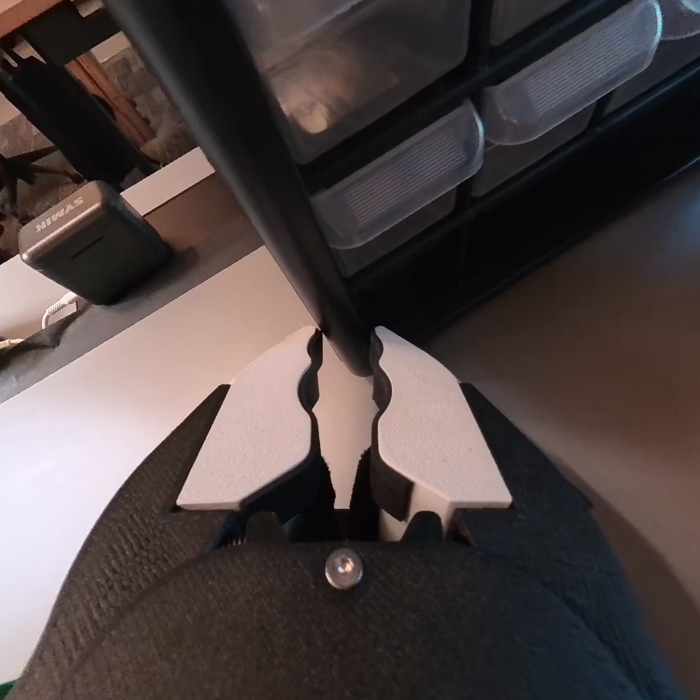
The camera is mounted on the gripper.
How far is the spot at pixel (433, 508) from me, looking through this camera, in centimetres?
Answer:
Depth: 6 centimetres.
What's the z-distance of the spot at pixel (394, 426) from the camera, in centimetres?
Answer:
Its depth is about 8 centimetres.
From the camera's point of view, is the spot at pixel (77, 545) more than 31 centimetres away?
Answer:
Nope.
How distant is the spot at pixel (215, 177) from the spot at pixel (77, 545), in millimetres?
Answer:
Close to 308 millimetres.
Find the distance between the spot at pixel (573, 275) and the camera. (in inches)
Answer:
Its depth is about 7 inches.
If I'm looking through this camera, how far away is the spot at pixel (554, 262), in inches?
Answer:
It's roughly 7 inches from the lens.
